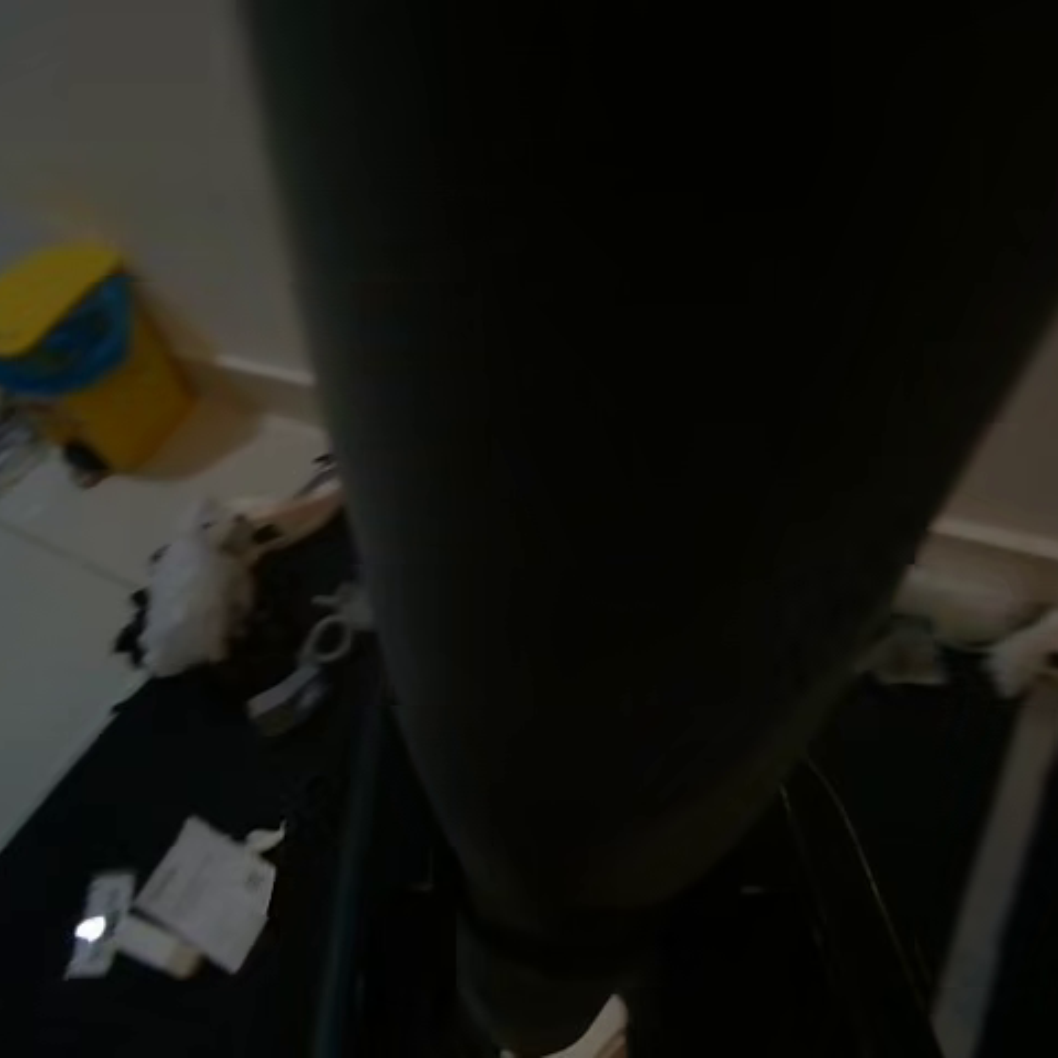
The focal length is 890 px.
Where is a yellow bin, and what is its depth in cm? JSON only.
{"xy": [58, 329], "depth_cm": 101.9}
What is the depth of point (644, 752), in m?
0.060
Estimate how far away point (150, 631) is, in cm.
84.6
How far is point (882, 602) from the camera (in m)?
0.060
